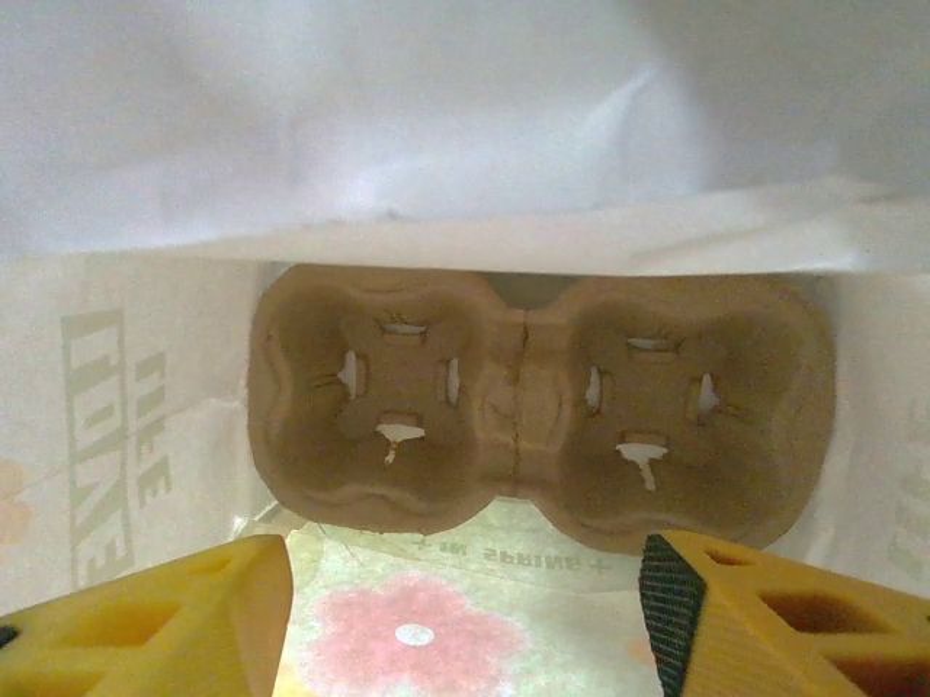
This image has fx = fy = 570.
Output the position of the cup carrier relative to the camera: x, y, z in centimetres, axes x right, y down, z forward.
(3.0, 1.8, 21.1)
